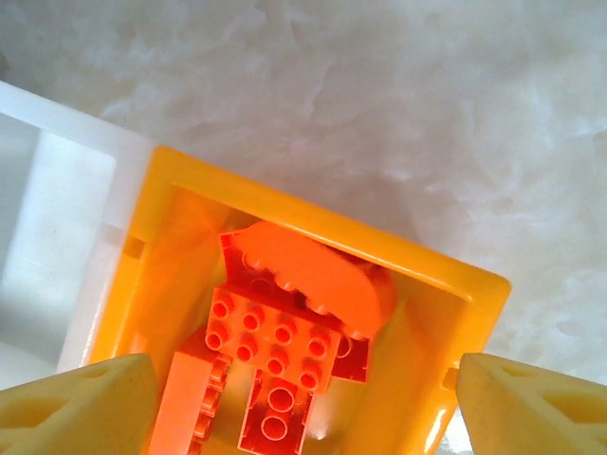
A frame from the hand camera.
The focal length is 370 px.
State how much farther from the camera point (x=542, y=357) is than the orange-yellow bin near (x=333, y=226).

2.8in

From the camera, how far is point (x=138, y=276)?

4.9in

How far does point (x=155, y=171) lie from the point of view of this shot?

4.7in

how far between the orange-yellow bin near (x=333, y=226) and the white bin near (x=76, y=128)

3.6in

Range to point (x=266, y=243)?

5.8in

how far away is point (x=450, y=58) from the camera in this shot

7.0in

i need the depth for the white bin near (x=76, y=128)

4.8in

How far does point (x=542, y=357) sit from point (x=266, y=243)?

6.0in

